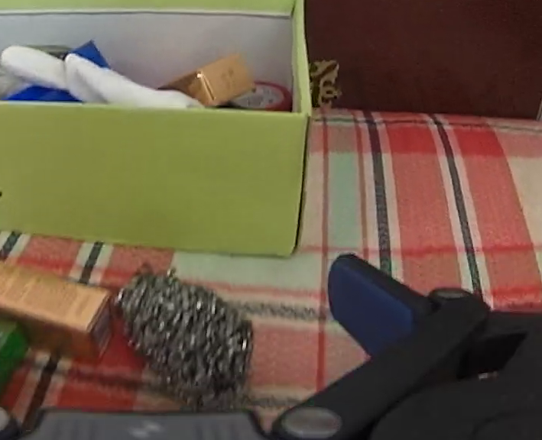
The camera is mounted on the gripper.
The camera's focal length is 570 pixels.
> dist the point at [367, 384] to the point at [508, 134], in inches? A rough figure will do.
14 in.
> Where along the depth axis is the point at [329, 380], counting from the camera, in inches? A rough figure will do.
10 in.
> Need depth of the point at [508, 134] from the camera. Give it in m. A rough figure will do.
0.39 m.
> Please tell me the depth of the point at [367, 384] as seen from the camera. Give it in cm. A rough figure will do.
7 cm.
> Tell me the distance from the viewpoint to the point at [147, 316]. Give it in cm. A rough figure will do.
23 cm.
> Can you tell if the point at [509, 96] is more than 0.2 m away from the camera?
Yes.
